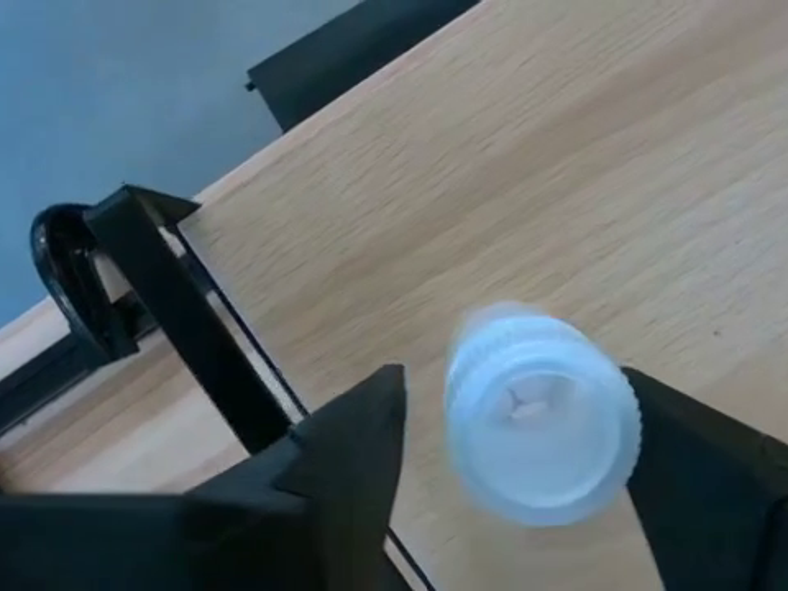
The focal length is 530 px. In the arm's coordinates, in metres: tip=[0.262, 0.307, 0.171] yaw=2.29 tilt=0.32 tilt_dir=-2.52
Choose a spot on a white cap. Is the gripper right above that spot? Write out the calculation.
White cap: at (540, 403)
Going straight down, the gripper lands at: (518, 392)
Error right in the image: about 0.000 m
Error up in the image: about 0.004 m
Image right, in the arm's axes = (cos(yaw), sin(yaw)) = (cos(2.29), sin(2.29)) = (-0.659, 0.752)
Image up, in the arm's axes = (-sin(yaw), cos(yaw)) = (-0.752, -0.659)
Move = error right * image right + error up * image up = 0.000 * (-0.659, 0.752) + 0.004 * (-0.752, -0.659) = (-0.003, -0.003) m
Goal = tip + move = (0.262, 0.307) + (-0.003, -0.003) = (0.259, 0.304) m
Length of the move = sqrt((-0.003)^2 + (-0.003)^2) = 0.004 m
Lined up (within 0.02 m)? 0.004 < 0.02, so yes
